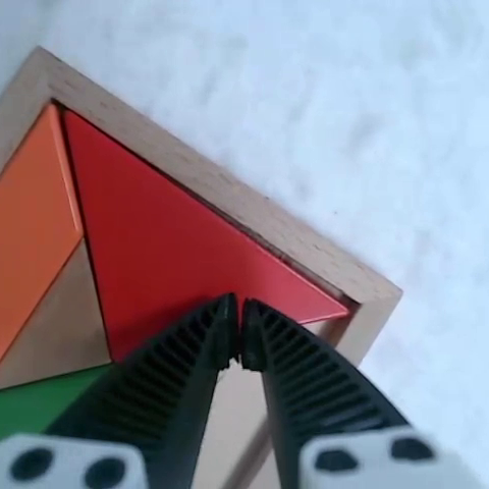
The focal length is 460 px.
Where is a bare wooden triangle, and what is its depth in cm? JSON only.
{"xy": [61, 340], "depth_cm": 13.0}
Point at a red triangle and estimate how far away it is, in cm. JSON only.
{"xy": [165, 255], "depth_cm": 13.2}
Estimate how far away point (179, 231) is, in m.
0.132
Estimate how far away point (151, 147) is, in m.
0.128
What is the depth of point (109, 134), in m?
0.127
